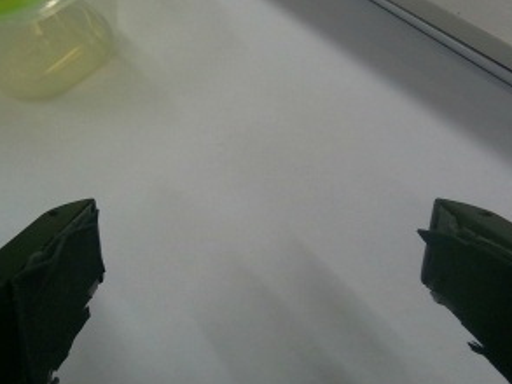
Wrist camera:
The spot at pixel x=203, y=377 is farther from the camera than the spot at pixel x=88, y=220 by 4 centimeters.
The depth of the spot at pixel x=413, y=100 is 18 centimeters.
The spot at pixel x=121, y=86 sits 18 centimeters from the camera.
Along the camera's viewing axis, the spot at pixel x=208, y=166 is 16 centimeters out.
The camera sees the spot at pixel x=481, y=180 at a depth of 16 centimeters.
